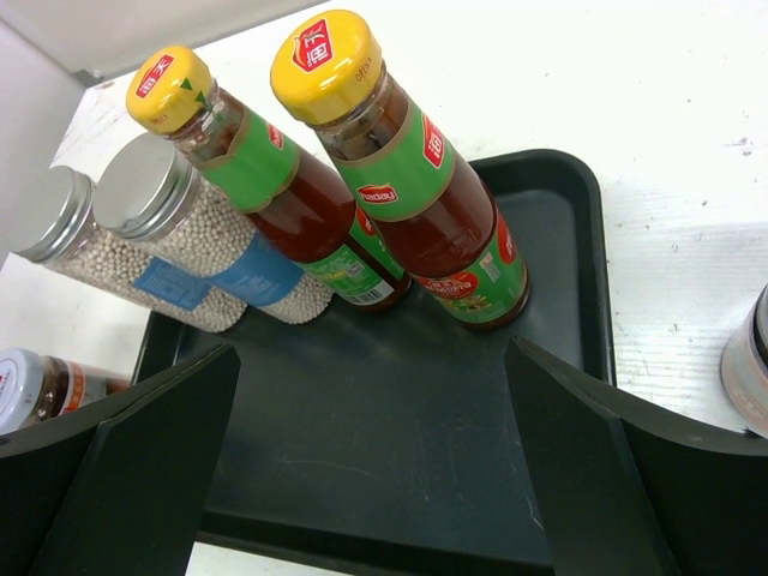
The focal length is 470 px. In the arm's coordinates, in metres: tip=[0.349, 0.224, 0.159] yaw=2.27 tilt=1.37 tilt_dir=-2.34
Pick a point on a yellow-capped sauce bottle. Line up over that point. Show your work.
Yellow-capped sauce bottle: at (433, 213)
Spot straight below the gripper: (490, 429)
Offset right in the image ~ 0.019 m, after correcting for the viewing angle (in raw pixels, the point is left of the landing spot)
Offset up in the image ~ 0.057 m
Image right, in the arm's axes = (cos(yaw), sin(yaw)) = (cos(2.27), sin(2.27)) = (-0.644, 0.765)
Image up, in the arm's axes = (-sin(yaw), cos(yaw)) = (-0.765, -0.644)
Move = offset right * image right + offset up * image up = 0.019 * (-0.644, 0.765) + 0.057 * (-0.765, -0.644) = (-0.056, -0.022) m
New position = tip + move = (0.349, 0.224) + (-0.056, -0.022) = (0.293, 0.202) m
Distance to move = sqrt((-0.056)**2 + (-0.022)**2) = 0.060 m
Lined up already (within 0.02 m)? 0.060 >= 0.02, so no
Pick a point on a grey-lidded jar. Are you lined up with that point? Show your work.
Grey-lidded jar: at (54, 233)
Spot straight below the gripper: (490, 429)
Offset right in the image ~ -0.186 m
Offset up in the image ~ 0.095 m
Image right, in the arm's axes = (cos(yaw), sin(yaw)) = (cos(2.27), sin(2.27)) = (-0.644, 0.765)
Image up, in the arm's axes = (-sin(yaw), cos(yaw)) = (-0.765, -0.644)
Move = offset right * image right + offset up * image up = -0.186 * (-0.644, 0.765) + 0.095 * (-0.765, -0.644) = (0.047, -0.203) m
New position = tip + move = (0.349, 0.224) + (0.047, -0.203) = (0.396, 0.021) m
Distance to move = sqrt(0.047**2 + (-0.203)**2) = 0.208 m
Lined up (within 0.02 m)? 0.208 >= 0.02, so no
